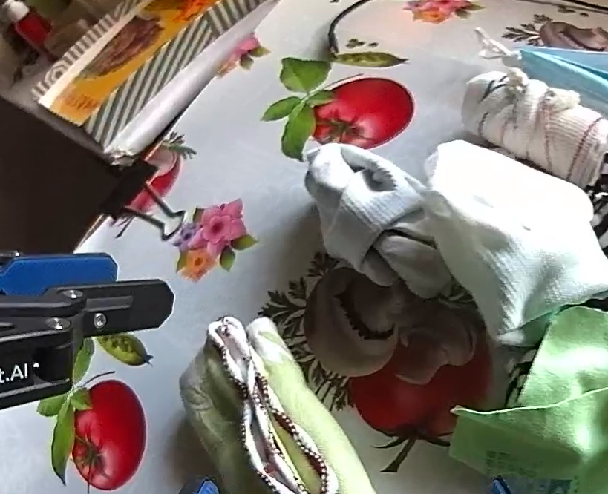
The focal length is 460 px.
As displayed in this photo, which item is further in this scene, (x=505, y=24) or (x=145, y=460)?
(x=505, y=24)

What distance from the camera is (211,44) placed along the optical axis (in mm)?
416

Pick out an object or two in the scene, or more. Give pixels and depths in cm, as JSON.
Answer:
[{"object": "rolled striped sock", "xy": [535, 119], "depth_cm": 19.5}, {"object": "green microfibre cloth", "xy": [580, 430], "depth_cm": 13.3}, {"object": "blue face mask", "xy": [595, 74], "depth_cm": 21.3}, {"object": "grey sock", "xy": [364, 208], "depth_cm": 18.8}, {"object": "white cloth", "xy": [520, 237], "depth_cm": 14.6}]

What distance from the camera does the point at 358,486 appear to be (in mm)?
154

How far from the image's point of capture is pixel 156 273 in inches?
11.19

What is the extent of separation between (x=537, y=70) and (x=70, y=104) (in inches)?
18.81

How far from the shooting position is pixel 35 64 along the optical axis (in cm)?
65.5

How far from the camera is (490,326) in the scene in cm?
15.4

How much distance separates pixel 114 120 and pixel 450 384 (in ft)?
1.17

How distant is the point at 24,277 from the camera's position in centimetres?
16.4

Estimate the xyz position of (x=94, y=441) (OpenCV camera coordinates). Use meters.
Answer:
(-0.134, 0.112, 0.243)

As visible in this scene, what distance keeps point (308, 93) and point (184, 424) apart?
0.759 feet

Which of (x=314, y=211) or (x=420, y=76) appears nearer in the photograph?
(x=314, y=211)

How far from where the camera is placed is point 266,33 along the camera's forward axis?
0.35m

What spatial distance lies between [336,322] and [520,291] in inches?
3.91

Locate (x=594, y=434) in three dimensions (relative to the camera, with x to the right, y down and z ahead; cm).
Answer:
(10.8, 6.4, 13.4)

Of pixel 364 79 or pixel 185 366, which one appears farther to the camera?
pixel 364 79

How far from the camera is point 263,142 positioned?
30.4 cm
